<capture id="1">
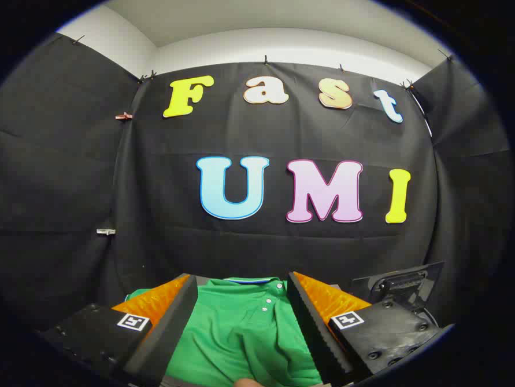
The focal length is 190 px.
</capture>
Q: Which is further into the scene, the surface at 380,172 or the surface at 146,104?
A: the surface at 146,104
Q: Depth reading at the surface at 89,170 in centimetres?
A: around 82.0 centimeters
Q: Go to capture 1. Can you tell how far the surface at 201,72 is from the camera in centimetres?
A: around 107.1 centimeters
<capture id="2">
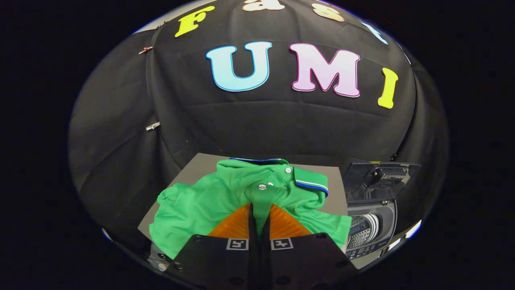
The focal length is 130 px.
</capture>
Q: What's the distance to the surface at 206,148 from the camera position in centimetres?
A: around 99.8 centimeters
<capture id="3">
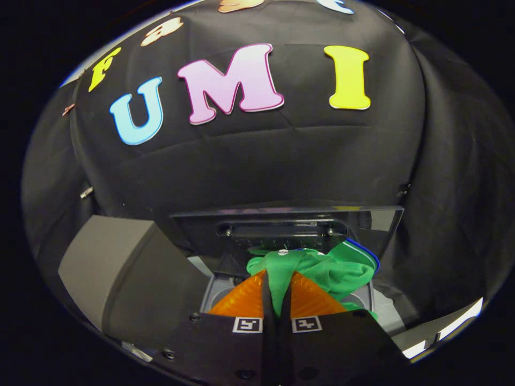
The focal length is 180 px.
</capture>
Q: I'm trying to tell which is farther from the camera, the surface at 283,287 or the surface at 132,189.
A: the surface at 132,189
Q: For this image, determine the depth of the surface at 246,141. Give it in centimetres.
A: around 67.8 centimeters
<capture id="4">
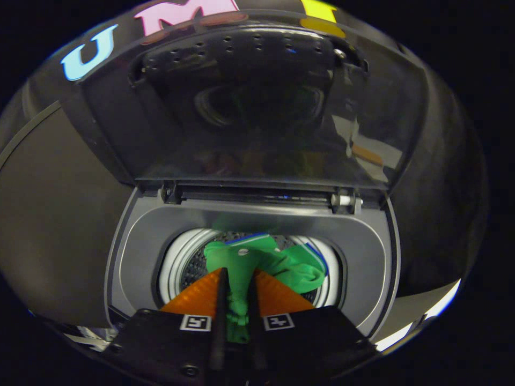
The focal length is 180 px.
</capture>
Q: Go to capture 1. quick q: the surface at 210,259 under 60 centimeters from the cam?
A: no
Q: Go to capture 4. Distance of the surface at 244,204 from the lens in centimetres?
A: around 20.4 centimeters
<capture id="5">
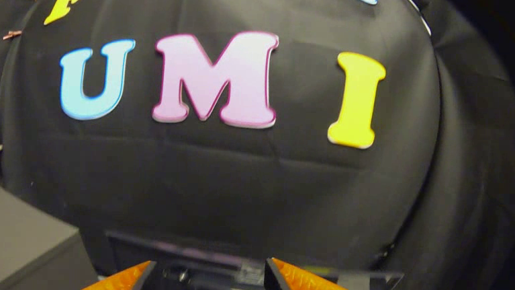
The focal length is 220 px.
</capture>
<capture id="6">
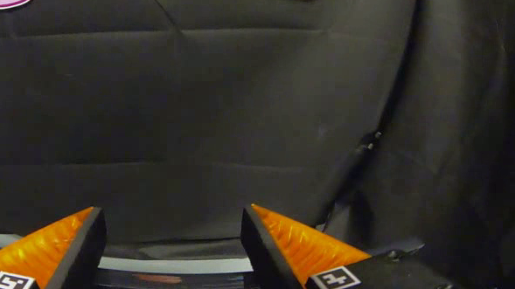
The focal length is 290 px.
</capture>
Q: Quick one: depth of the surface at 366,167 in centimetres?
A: around 89.7 centimeters
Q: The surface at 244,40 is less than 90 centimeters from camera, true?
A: yes
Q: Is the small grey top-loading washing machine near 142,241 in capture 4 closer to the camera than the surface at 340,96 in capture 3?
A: yes
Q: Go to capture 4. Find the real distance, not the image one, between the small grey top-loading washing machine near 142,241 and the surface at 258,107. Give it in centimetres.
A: around 22.9 centimeters
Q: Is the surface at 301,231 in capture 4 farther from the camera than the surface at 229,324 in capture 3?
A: yes
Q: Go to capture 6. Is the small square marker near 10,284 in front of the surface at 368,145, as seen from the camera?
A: yes
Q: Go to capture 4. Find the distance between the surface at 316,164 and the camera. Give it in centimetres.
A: around 16.7 centimeters
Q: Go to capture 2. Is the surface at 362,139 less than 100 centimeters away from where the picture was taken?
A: yes
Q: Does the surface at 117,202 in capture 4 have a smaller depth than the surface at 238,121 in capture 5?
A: yes
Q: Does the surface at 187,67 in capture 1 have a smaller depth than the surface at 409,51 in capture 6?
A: no
